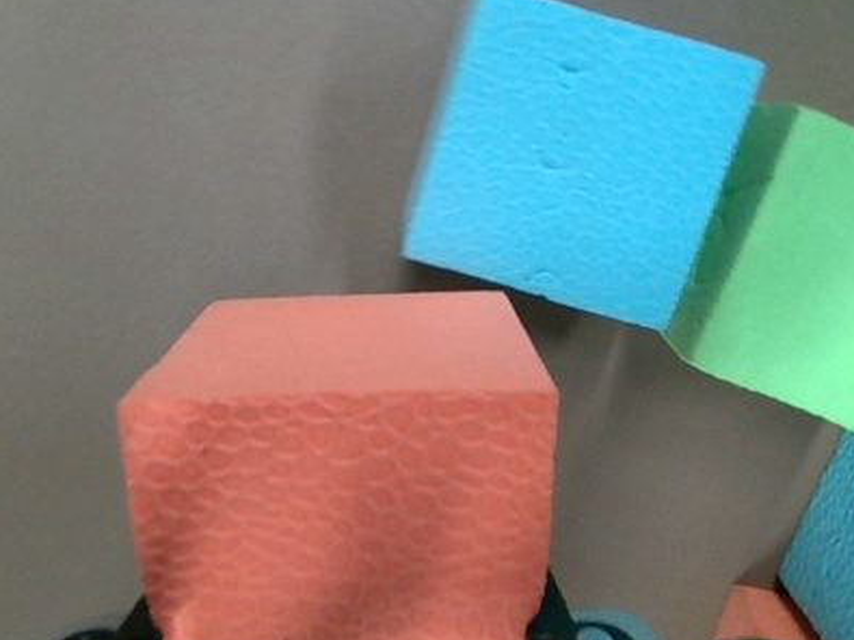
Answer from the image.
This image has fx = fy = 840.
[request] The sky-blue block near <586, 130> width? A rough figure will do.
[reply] Approx. 60 mm.
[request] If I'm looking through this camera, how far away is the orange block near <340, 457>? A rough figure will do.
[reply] Approx. 117 mm.
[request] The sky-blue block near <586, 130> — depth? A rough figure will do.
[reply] Approx. 170 mm.
